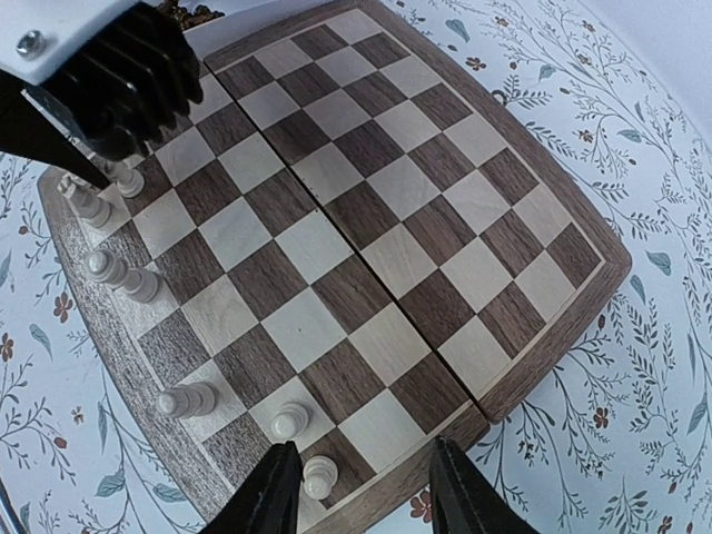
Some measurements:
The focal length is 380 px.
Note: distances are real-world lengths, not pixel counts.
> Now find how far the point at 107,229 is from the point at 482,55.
30.4 centimeters
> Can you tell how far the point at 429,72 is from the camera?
22.9 centimeters
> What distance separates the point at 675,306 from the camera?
22.3 centimeters
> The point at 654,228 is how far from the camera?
24.0 centimeters
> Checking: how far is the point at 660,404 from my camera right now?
20.1 centimeters
